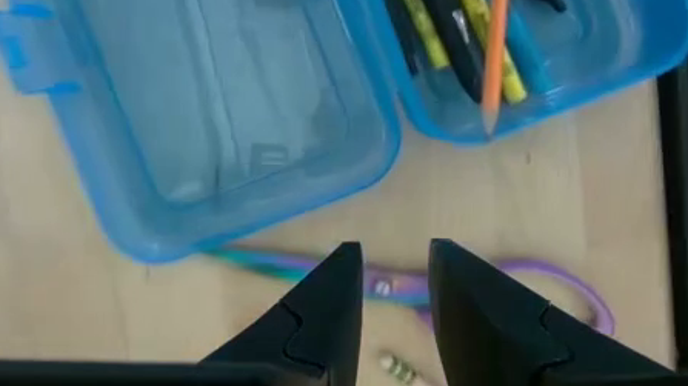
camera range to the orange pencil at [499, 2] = 223 millimeters
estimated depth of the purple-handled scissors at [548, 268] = 260 millimeters
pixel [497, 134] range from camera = 220 millimeters
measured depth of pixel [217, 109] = 238 millimeters
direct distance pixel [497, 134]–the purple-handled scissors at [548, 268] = 85 millimeters
